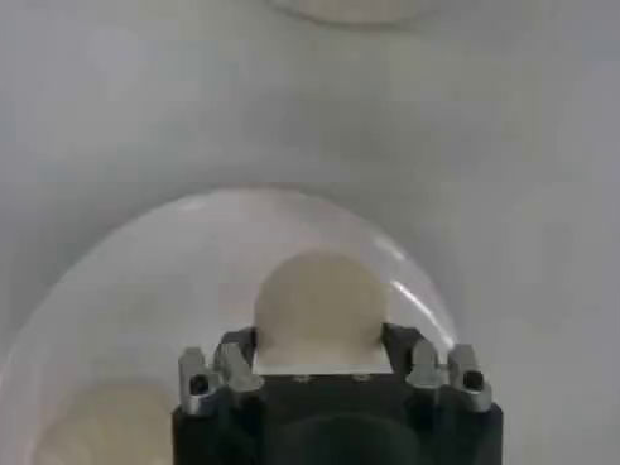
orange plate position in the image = Orange plate not found
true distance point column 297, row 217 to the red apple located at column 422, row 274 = No red apple in view
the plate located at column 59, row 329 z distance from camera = 239 mm
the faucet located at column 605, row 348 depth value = No faucet in view
